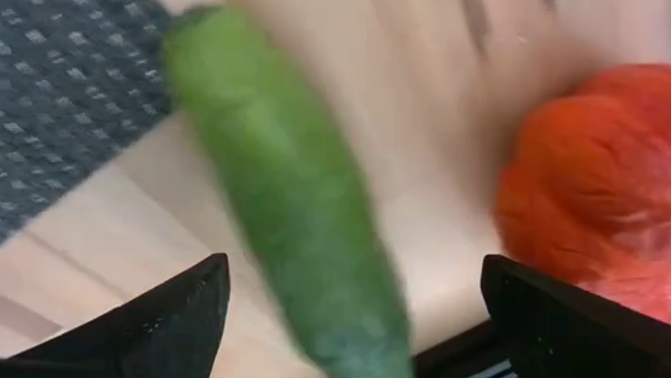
Counting sideways only, which of the red fruit at (605, 208) or the green cucumber at (288, 222) sits farther from the left side of the frame?
Answer: The red fruit
Suppose the green cucumber at (288, 222) is centered in the frame; which way should the camera turn to center the red fruit at (605, 208) instead, right or left?
Answer: Right
